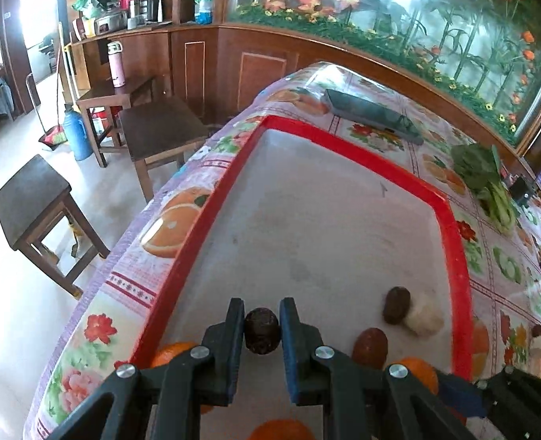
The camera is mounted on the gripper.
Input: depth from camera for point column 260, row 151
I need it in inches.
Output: 8.1 inches.
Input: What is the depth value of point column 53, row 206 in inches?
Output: 18.5 inches.
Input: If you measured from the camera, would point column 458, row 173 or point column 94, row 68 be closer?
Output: Point column 458, row 173.
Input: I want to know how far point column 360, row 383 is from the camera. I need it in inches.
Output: 2.3 inches.
